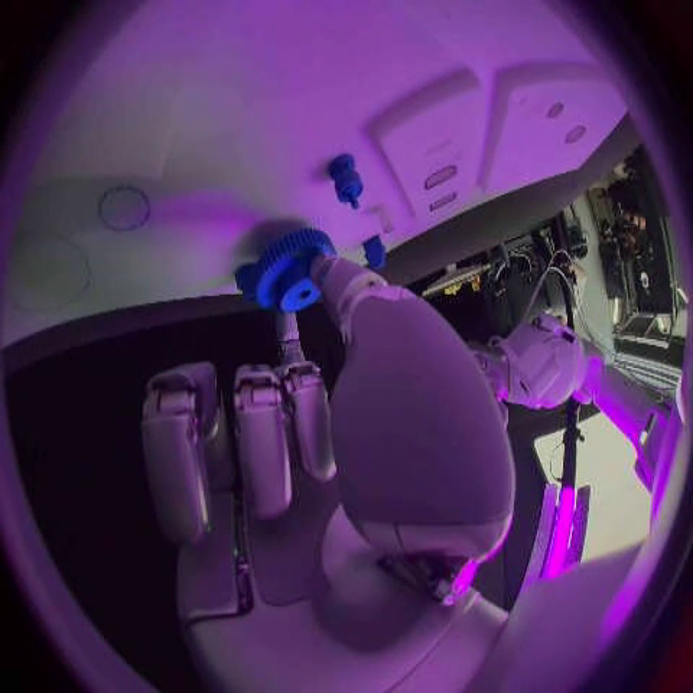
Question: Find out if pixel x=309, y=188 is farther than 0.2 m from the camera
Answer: No

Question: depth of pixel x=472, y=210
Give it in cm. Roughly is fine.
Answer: ~17 cm

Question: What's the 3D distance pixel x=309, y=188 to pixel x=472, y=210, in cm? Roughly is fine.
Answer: ~20 cm

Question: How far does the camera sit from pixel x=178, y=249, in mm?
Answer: ~81 mm

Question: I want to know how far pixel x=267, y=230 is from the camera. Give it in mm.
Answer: ~110 mm

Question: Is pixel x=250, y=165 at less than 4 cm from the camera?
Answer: No

